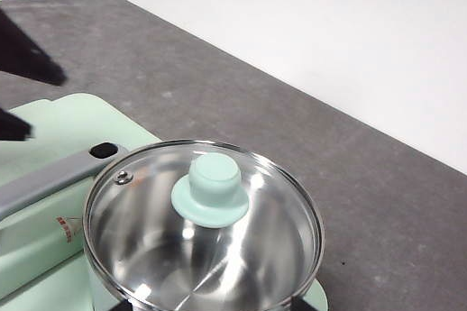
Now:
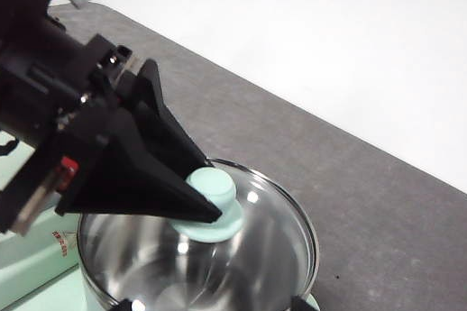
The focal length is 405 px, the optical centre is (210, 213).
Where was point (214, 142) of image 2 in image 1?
[218, 128]
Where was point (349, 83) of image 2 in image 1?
[355, 67]
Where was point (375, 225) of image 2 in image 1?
[381, 211]
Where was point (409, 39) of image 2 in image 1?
[417, 21]
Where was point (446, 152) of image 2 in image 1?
[454, 137]
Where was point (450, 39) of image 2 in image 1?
[459, 20]
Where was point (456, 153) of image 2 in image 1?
[464, 138]
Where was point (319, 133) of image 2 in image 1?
[325, 119]
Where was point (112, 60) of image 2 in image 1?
moved
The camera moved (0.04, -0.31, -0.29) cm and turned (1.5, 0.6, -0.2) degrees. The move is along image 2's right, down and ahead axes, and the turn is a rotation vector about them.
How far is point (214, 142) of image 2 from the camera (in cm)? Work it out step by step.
Match in image 1: (218, 128)
Lens distortion: small
Corrected for the turn = (218, 128) rotated by (-1.5, -0.6, 0.2) degrees = (214, 139)
Parallax in y = 139 - 142 = -3 px, too small to triangulate
Estimated depth ≈ 60.8 cm
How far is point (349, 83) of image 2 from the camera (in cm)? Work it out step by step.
Match in image 1: (355, 67)
Lens distortion: small
Corrected for the turn = (355, 67) rotated by (-1.5, -0.6, 0.2) degrees = (349, 80)
Parallax in y = 80 - 83 = -3 px, too small to triangulate
Estimated depth ≈ 65.4 cm
